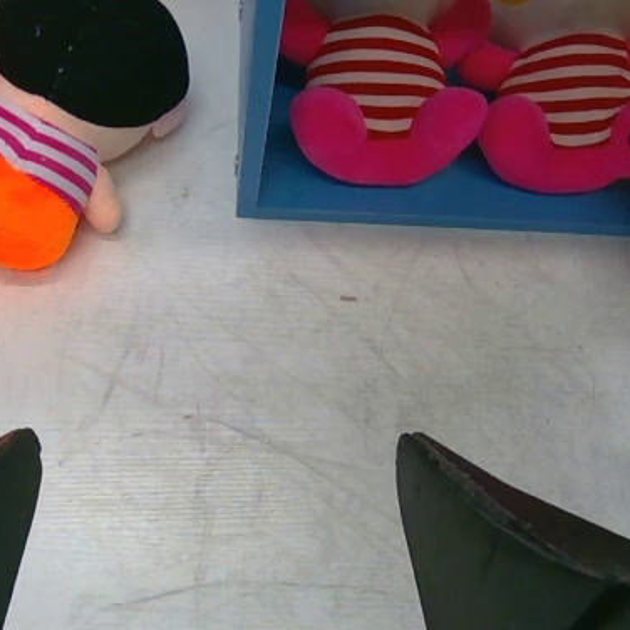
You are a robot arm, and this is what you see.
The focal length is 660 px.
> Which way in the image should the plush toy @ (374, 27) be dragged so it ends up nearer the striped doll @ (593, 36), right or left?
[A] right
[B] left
A
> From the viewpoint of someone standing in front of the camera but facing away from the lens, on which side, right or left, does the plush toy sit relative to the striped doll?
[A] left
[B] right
A
